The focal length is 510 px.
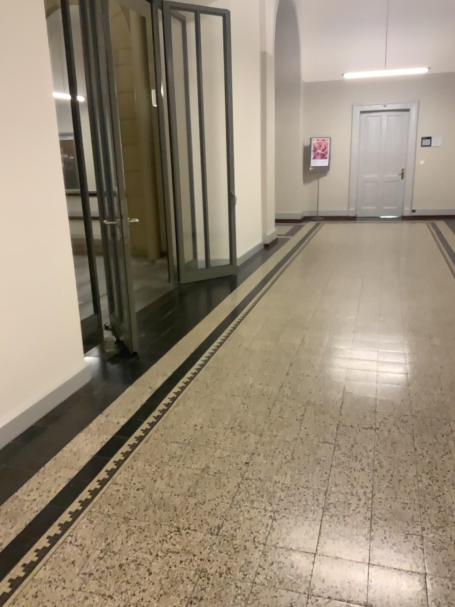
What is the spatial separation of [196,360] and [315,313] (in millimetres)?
1510

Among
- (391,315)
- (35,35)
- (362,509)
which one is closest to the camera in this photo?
(362,509)

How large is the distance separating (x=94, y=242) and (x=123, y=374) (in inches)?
53.6

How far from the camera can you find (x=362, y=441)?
2.71 meters

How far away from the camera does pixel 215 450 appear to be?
105 inches

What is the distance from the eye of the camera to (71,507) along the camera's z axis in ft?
7.44

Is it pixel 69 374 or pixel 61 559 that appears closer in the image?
pixel 61 559

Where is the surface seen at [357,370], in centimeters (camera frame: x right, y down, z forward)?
(93, 52, 360)

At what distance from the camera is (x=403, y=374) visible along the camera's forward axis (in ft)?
11.5

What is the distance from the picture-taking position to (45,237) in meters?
3.02

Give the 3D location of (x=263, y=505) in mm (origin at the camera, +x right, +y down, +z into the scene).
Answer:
(162, 921, 2244)

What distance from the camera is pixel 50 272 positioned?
3082 millimetres

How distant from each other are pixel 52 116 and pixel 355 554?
9.22 ft

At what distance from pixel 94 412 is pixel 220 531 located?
1298mm

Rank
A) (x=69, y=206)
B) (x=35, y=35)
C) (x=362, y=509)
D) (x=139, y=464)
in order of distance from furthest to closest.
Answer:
(x=69, y=206) > (x=35, y=35) > (x=139, y=464) > (x=362, y=509)

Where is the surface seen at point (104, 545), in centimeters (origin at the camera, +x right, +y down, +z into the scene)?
(-49, 100, 204)

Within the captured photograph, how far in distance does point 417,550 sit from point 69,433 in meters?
1.88

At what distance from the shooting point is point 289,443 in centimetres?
271

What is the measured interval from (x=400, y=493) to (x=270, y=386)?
1246 mm

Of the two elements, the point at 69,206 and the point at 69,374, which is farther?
the point at 69,206

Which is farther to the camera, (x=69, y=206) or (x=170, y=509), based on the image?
(x=69, y=206)

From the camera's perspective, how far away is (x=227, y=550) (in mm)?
1995

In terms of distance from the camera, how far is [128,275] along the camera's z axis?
385cm
